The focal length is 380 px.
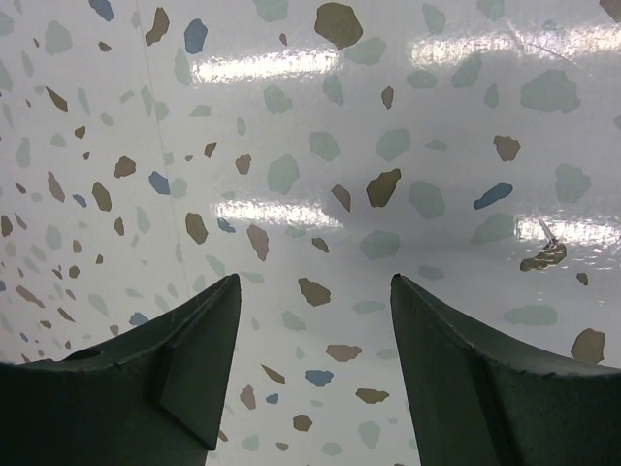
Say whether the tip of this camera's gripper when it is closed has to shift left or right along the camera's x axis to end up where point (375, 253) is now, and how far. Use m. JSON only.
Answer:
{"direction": "right", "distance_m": 0.029}

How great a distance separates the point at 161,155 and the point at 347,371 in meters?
0.16

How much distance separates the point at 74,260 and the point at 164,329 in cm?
22.5

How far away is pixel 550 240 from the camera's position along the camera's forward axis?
156 millimetres

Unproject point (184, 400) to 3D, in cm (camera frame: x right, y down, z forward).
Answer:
(-3.1, 3.8, 8.8)

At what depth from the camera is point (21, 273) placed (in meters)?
0.30

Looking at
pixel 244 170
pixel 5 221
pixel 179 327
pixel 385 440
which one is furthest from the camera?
pixel 5 221

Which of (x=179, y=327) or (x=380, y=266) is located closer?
(x=179, y=327)

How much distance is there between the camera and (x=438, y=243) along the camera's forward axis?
0.567 feet

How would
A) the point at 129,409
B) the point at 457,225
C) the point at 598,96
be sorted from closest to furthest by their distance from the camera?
1. the point at 129,409
2. the point at 598,96
3. the point at 457,225

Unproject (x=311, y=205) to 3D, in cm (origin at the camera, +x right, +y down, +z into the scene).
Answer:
(-0.3, -1.7, 18.9)

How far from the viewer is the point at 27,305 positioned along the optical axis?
0.31m

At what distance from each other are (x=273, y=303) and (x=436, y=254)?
9.6cm

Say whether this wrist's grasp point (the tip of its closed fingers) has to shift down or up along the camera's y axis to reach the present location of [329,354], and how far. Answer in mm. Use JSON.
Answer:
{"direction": "down", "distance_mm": 48}

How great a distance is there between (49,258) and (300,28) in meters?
0.25

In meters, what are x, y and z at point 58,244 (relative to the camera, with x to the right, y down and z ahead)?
(-0.185, 0.004, 0.269)

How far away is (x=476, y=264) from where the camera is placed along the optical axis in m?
0.17

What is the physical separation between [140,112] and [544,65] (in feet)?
0.63

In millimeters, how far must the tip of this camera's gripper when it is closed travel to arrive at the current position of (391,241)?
50

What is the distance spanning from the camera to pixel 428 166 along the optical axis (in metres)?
0.16

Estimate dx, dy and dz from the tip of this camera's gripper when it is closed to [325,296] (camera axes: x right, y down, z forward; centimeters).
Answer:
(0.5, 1.3, 5.5)

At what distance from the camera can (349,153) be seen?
173 millimetres

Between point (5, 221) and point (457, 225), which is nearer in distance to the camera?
point (457, 225)

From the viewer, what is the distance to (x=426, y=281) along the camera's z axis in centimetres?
18.1

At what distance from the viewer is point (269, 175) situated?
0.19 meters

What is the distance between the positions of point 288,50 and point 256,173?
59mm

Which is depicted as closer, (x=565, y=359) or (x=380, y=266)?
(x=565, y=359)
